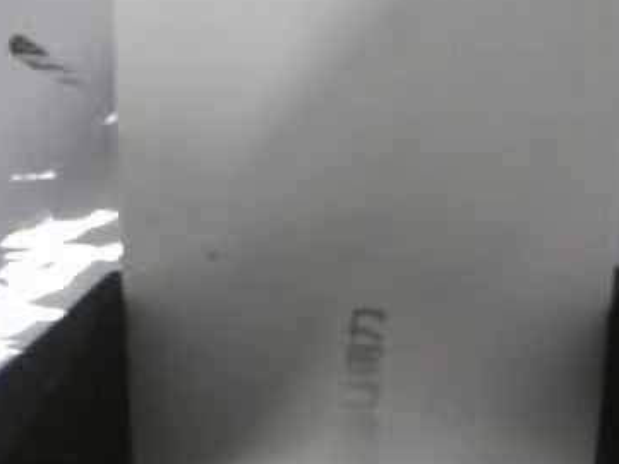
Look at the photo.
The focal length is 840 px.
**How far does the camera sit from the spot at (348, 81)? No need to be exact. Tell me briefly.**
From where the picture was taken, the spot at (348, 81) is about 0.10 m away.

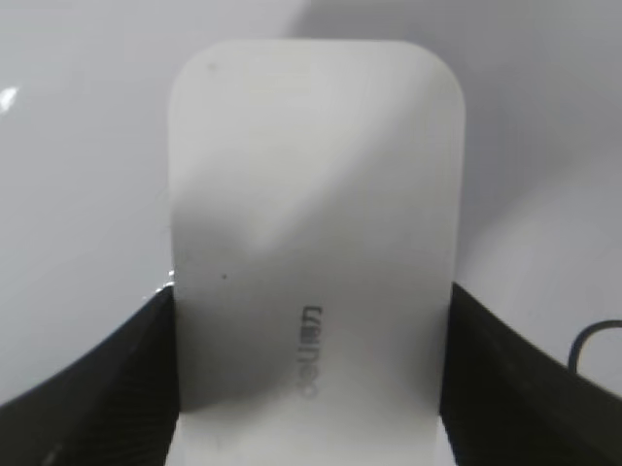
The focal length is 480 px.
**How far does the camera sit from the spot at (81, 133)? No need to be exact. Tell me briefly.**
From where the picture was taken, the spot at (81, 133) is about 0.18 m away.

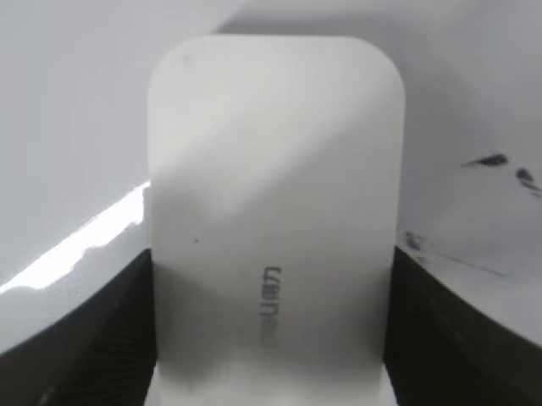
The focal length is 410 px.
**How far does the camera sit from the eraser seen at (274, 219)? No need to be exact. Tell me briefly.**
From where the picture was taken, the eraser seen at (274, 219) is about 0.10 m away.

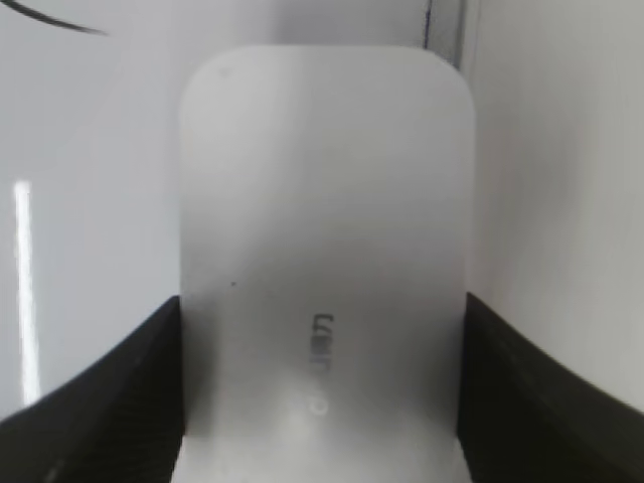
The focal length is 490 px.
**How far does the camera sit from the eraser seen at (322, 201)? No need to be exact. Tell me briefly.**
From where the picture was taken, the eraser seen at (322, 201) is about 0.10 m away.

